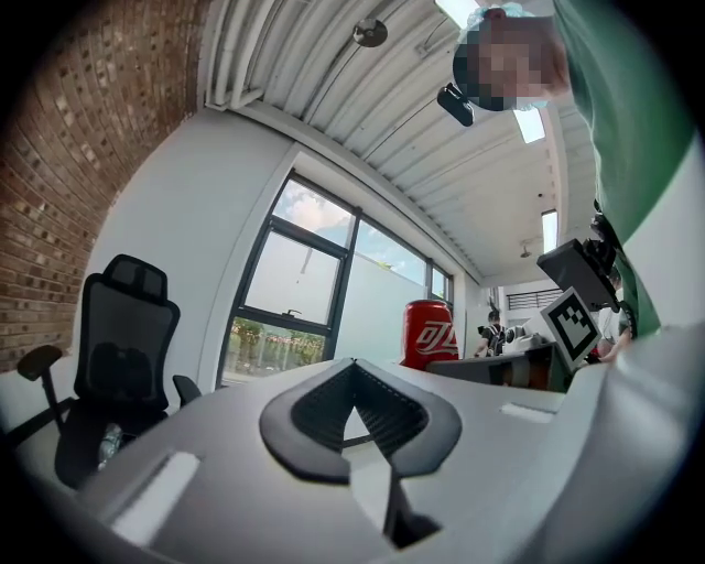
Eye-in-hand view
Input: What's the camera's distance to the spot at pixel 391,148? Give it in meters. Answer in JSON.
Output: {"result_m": 1.43}
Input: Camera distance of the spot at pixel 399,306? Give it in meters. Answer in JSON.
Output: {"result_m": 2.18}
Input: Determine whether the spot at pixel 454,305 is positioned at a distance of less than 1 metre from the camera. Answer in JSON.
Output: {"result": false}
